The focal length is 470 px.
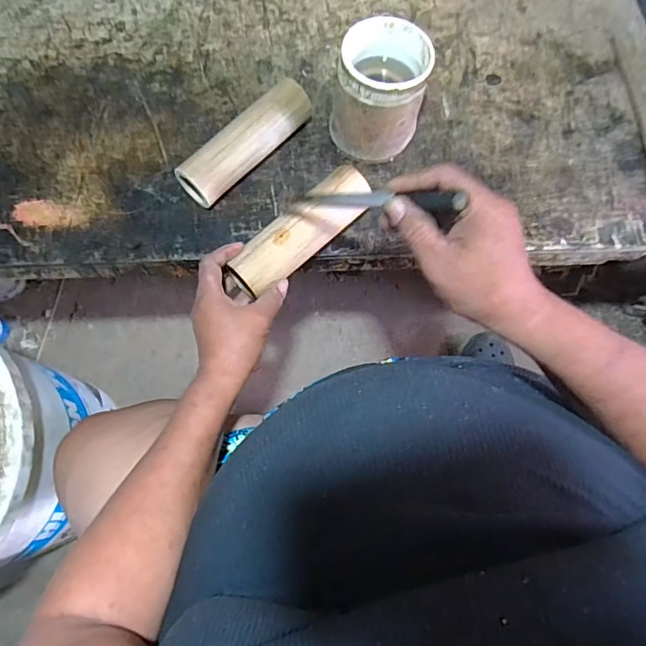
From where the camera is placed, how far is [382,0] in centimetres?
69.2

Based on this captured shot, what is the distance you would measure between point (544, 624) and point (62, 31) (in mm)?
838

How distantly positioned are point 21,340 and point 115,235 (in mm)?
687

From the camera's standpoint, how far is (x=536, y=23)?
2.254 ft

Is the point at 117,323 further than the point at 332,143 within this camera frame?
Yes

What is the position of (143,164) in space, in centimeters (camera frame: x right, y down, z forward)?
(-22.8, -20.0, 59.3)

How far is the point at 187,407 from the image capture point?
1.405 ft

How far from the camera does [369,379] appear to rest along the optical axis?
372 mm

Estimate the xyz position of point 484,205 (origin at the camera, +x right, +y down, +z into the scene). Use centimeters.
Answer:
(10.7, -7.8, 32.4)

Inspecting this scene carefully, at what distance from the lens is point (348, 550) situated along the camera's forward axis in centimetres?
26.7

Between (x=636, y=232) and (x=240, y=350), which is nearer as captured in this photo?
(x=240, y=350)

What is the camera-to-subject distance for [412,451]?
1.002 feet

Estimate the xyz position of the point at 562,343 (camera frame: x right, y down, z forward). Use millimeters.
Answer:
(166, 15, 339)

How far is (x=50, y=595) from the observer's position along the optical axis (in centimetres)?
32.5

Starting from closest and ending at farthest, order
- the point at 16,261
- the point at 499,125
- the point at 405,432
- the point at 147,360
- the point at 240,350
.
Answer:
1. the point at 405,432
2. the point at 240,350
3. the point at 16,261
4. the point at 499,125
5. the point at 147,360

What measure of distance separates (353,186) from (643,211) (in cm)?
34.9

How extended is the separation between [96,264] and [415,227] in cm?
40.9

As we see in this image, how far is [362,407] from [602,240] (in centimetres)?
40.2

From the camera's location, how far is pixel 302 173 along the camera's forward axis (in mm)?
593

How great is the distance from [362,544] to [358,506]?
0.024 m

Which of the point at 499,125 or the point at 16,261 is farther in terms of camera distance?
the point at 499,125

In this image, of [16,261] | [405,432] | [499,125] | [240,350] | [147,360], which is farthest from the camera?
[147,360]

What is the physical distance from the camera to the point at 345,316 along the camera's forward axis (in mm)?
1086
